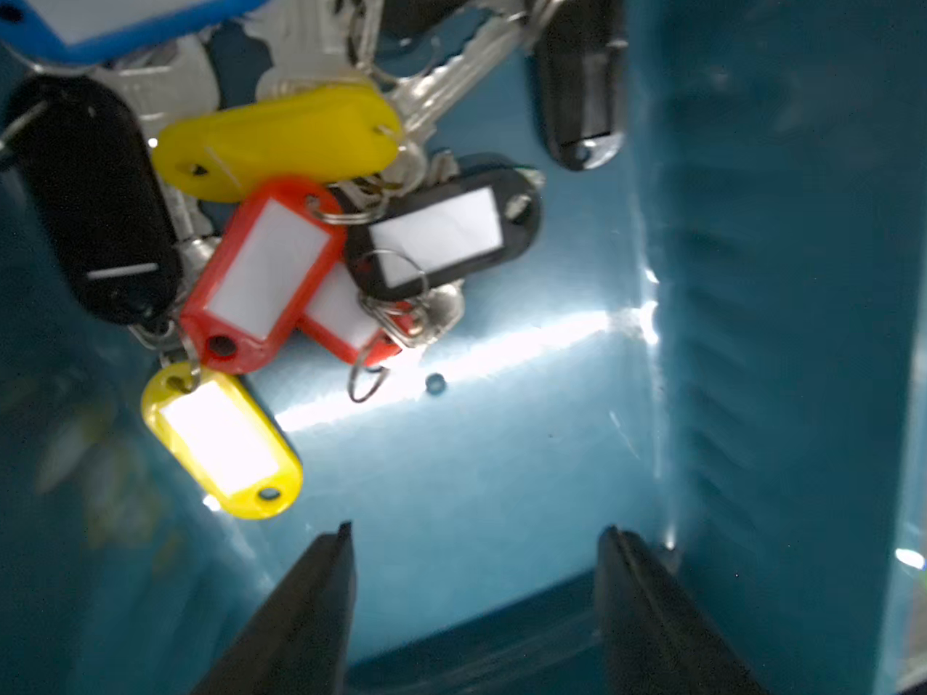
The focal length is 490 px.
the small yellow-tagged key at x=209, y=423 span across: 2.2 cm
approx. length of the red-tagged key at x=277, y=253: 4.6 cm
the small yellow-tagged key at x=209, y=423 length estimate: 4.7 cm
